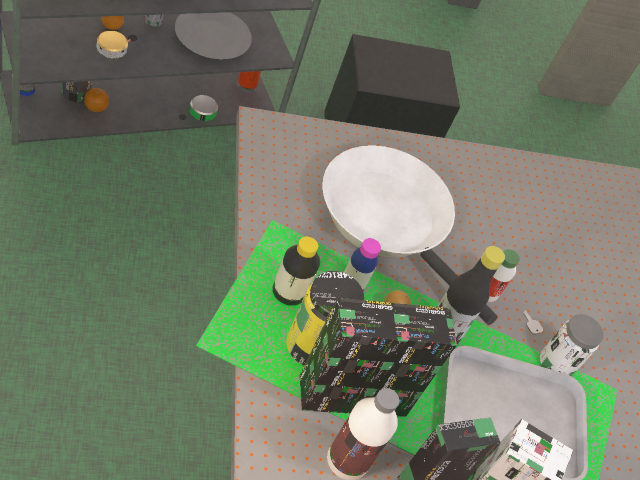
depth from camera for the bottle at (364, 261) 1.48 m.
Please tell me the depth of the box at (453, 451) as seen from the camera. 1.23 m.
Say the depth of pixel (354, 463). 1.31 m.
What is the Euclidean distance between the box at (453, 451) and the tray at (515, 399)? 0.31 m.
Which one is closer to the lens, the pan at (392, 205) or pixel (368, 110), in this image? The pan at (392, 205).
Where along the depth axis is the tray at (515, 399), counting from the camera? 1.50 m.
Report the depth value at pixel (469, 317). 1.44 m.
